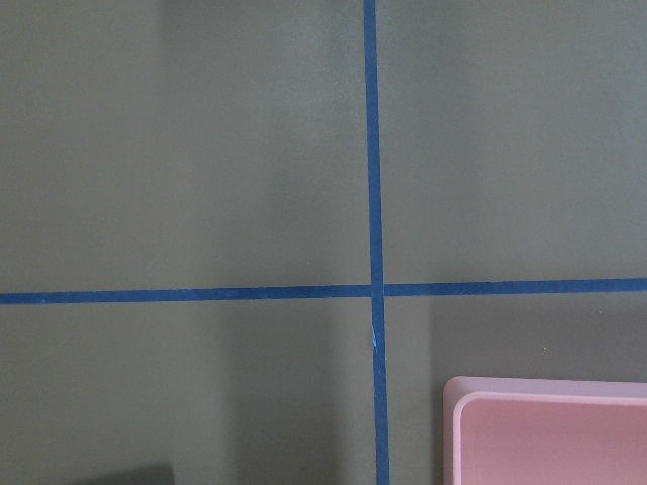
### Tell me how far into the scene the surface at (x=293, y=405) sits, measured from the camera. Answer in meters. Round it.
The surface at (x=293, y=405) sits about 0.38 meters away.

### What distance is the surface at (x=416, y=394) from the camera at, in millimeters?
Around 369 millimeters.

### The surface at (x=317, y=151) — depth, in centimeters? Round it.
I'd say 40 centimeters.

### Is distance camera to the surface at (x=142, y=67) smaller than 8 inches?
no

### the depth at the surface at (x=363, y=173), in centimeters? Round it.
It's roughly 39 centimeters from the lens.

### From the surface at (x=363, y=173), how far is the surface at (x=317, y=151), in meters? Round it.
Best guess: 0.04 meters.

